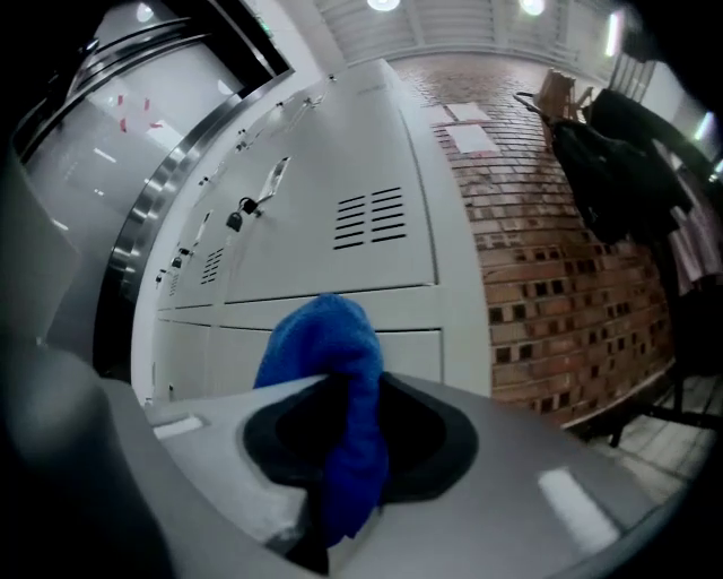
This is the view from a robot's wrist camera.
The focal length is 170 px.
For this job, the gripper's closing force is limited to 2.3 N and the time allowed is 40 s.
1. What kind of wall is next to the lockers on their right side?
A brick wall is next to the lockers, on their right.
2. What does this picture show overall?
A fisheye wrist-camera view shows a gripper with a blue cloth in front of pale metal lockers, with a brick wall and hanging clothes to the right.
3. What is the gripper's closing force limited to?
The gripper's closing force is limited to 2.3 N.
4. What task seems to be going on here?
Handling a blue cloth near lockers
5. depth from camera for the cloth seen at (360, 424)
3.5 inches.
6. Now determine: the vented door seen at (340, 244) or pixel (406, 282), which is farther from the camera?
The vented door seen at (340, 244).
